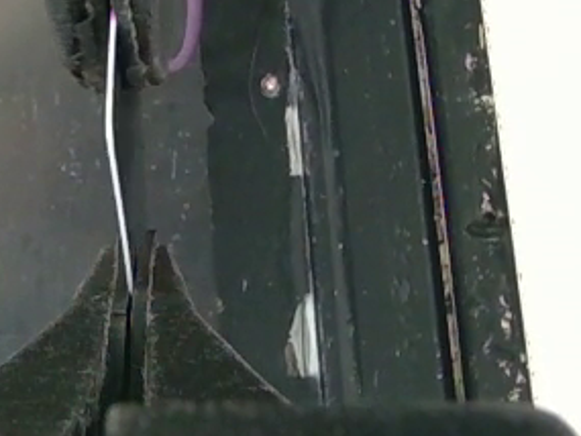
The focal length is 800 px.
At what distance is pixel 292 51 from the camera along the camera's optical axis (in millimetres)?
406

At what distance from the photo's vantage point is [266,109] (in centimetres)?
41.4

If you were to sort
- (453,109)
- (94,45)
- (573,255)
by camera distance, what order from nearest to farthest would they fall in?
1. (94,45)
2. (573,255)
3. (453,109)

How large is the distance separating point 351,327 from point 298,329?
29 millimetres

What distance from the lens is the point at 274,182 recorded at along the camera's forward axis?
0.409m

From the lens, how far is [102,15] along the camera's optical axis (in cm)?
11.1

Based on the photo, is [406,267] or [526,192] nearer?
[526,192]

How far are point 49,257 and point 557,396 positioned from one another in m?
0.329

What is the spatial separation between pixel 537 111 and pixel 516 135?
1.2 cm

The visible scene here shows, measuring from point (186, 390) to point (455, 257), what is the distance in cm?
28.1

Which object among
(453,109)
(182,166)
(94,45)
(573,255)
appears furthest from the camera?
(182,166)

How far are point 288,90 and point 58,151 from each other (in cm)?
19.6

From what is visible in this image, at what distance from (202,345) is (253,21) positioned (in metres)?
0.347

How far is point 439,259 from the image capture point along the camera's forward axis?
35.6cm

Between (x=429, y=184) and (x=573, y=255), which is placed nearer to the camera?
(x=573, y=255)

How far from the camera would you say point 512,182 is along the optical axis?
0.336m

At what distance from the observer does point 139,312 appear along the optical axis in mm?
106

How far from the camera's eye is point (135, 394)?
0.084 meters

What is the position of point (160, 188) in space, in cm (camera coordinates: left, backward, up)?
(7.7, -46.3, 1.7)

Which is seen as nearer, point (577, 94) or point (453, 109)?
point (577, 94)

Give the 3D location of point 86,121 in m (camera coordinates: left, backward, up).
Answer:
(0.133, -0.508, 0.063)

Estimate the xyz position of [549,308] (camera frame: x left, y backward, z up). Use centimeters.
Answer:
(-9.7, -32.6, -3.4)

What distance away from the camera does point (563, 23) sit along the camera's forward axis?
0.327m
